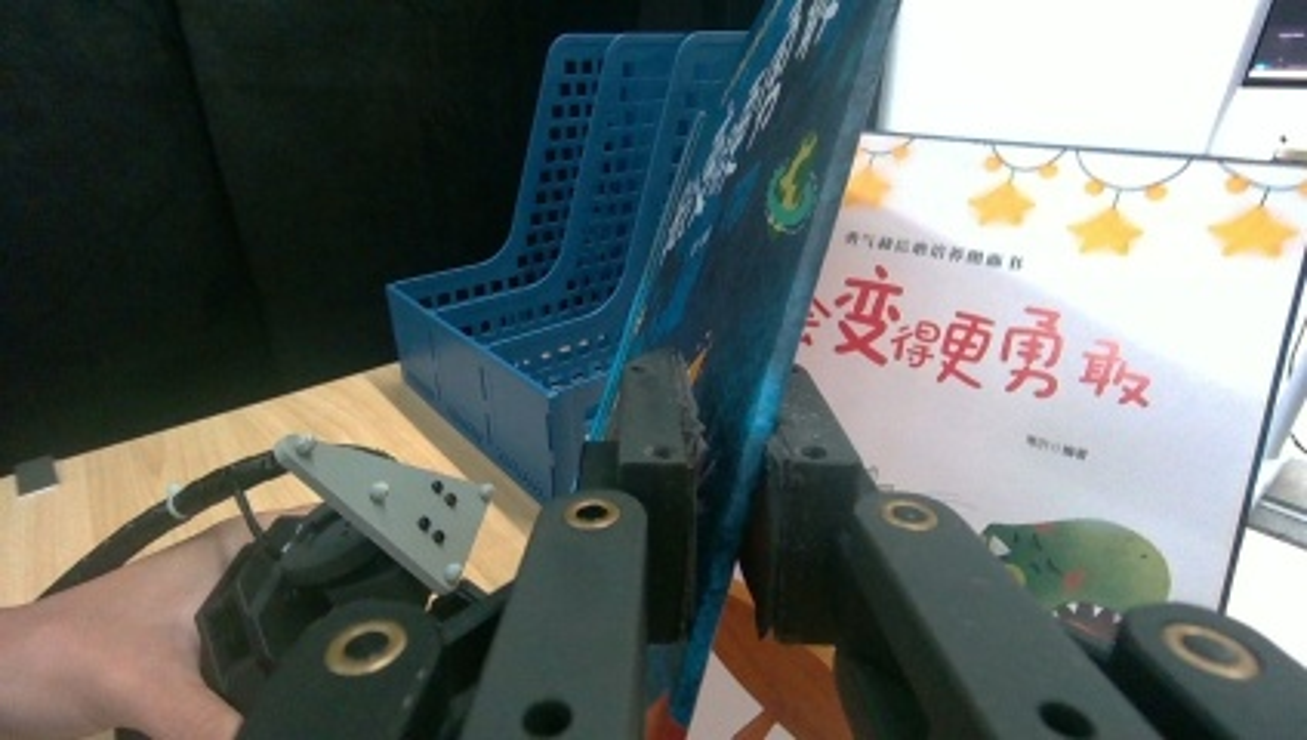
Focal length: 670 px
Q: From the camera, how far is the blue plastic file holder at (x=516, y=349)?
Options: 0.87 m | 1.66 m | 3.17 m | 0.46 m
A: 0.46 m
